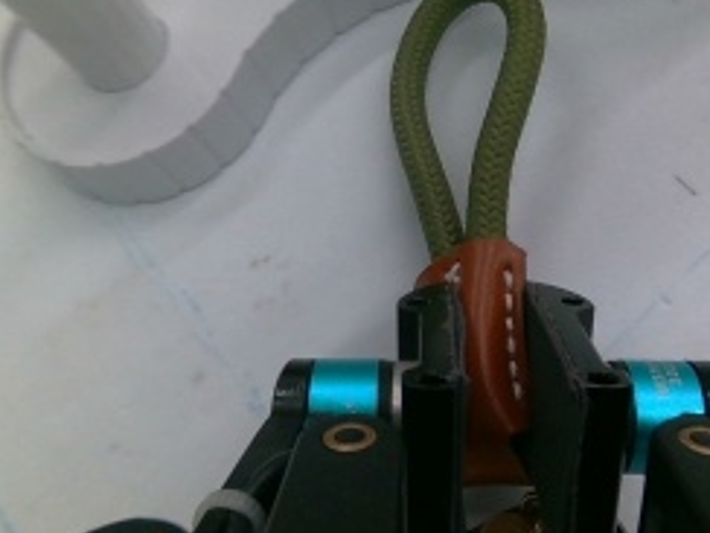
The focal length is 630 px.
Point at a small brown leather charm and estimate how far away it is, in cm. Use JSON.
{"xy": [481, 266], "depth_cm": 9.2}
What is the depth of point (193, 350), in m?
0.128
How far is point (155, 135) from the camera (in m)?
0.126
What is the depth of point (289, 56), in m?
0.137
